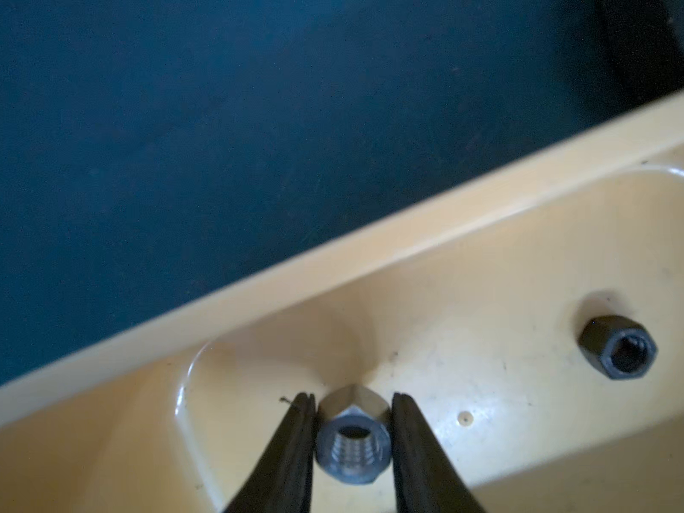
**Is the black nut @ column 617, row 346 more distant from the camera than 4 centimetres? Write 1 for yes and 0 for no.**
1

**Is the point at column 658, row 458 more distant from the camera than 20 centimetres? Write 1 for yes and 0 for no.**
0

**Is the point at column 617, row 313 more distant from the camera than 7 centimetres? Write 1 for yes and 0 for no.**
1

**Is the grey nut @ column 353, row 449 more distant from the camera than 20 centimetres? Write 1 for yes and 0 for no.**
0

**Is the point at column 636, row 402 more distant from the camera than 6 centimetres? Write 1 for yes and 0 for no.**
1

